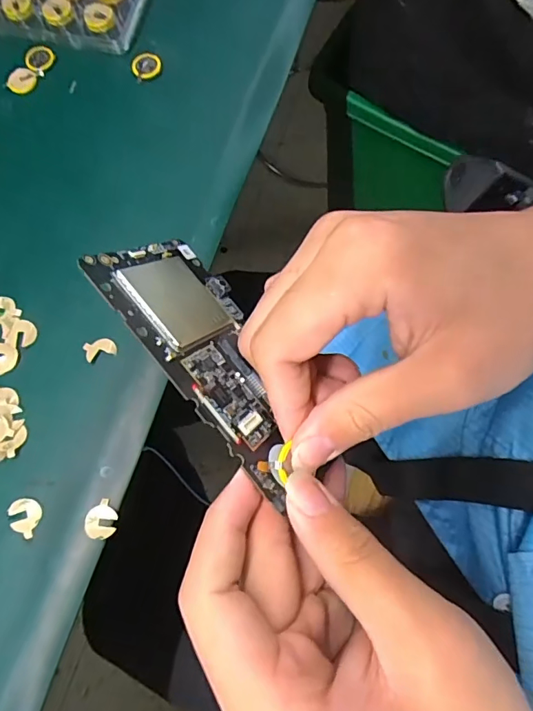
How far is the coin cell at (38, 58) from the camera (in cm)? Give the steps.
Edges: (24, 59), (56, 59)
Actual size ≈ 2.3 cm
Size in the image = 56 − 24 = 32 px
Focal length ≈ 470 px
Distance from the camera = focal length × actual size / size in the image = 470 × 2.3 / 32 = 33.8 cm
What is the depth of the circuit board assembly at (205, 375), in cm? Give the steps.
Edges: (83, 256), (284, 511)
Actual size ≈ 13.6 cm
Size in the image = √((284 − 83)² + (511 − 256)²) = 325 px
Distance from the camera = focal length × actual size / size in the image = 470 × 13.6 / 325 = 19.7 cm
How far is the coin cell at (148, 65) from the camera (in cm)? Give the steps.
Edges: (130, 67), (163, 67)
Actual size ≈ 2.2 cm
Size in the image = 163 − 130 = 33 px
Distance from the camera = focal length × actual size / size in the image = 470 × 2.2 / 33 = 31.3 cm
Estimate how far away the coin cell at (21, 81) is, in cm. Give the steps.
Edges: (6, 81), (37, 81)
Actual size ≈ 2.2 cm
Size in the image = 37 − 6 = 31 px
Distance from the camera = focal length × actual size / size in the image = 470 × 2.2 / 31 = 33.4 cm
